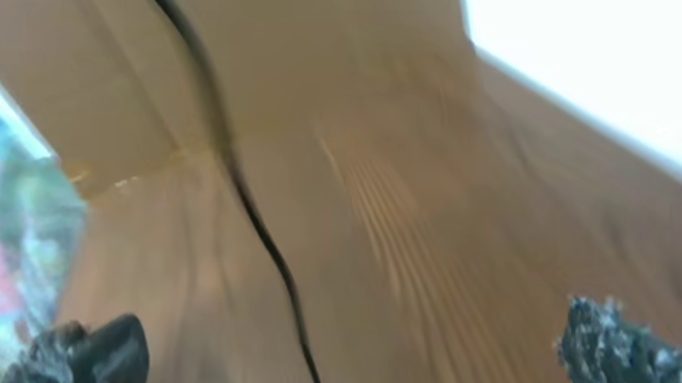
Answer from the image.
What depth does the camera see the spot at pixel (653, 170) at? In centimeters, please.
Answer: roughly 53.5 centimeters
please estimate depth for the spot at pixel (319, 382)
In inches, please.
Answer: roughly 18.1 inches
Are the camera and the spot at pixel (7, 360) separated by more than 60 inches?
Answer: no
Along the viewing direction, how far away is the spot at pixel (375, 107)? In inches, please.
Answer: roughly 33.3 inches
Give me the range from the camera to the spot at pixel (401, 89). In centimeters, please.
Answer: roughly 86.4 centimeters
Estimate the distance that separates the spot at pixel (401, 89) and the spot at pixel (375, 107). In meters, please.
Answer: roughly 0.064 meters
